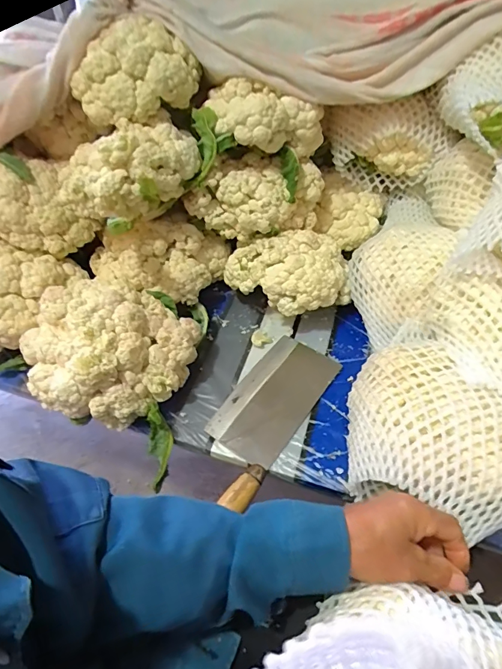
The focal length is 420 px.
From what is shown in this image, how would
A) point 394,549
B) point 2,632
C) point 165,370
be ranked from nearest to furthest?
1. point 2,632
2. point 394,549
3. point 165,370

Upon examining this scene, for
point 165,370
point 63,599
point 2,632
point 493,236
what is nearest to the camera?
point 2,632

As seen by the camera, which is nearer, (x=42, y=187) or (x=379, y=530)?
(x=379, y=530)

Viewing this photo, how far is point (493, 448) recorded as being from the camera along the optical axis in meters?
0.38

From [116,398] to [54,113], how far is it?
37.0 cm

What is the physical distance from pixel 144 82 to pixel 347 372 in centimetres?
43.4

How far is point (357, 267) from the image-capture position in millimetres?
585

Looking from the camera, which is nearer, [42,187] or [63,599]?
[63,599]

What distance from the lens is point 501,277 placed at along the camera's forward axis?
435mm

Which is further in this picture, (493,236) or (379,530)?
(493,236)

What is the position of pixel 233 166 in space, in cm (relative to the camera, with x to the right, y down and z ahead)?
(-2.3, -22.7, 56.6)

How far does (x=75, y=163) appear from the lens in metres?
0.52

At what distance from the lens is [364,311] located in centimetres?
57.4

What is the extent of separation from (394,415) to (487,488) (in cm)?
10.1

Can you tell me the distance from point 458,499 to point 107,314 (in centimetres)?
40.9

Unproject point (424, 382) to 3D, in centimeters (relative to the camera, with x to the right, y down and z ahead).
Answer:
(18.2, 5.0, 44.0)

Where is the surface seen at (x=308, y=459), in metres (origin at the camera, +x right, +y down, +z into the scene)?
(0.069, 0.149, 0.499)

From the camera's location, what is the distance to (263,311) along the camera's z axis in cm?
64.8

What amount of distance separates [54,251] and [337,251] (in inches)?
15.46

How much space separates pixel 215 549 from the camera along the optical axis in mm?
317

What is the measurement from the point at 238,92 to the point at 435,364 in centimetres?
39.8

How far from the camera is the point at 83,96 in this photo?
502 millimetres

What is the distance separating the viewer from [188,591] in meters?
0.31
